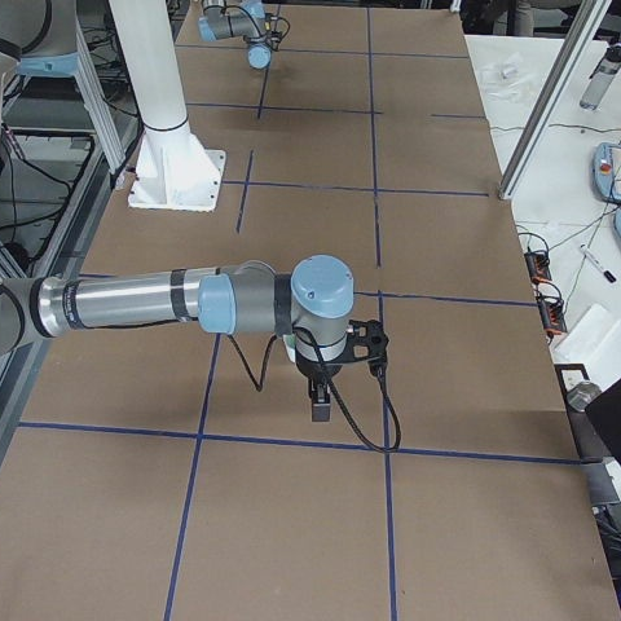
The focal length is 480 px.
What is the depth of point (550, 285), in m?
1.37
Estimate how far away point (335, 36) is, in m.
2.00
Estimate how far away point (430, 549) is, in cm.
89.8
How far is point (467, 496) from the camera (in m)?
0.95
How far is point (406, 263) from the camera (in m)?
1.30
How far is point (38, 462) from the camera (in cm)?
99.0
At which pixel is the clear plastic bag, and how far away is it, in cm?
(507, 80), 194.8 cm
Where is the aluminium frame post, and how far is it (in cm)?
(585, 23), 102.2 cm
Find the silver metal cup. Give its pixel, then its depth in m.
(580, 395), 1.084 m
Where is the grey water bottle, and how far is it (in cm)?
(598, 86), 180.2 cm
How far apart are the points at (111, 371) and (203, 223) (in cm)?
50.3
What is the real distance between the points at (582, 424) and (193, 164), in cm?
121.2
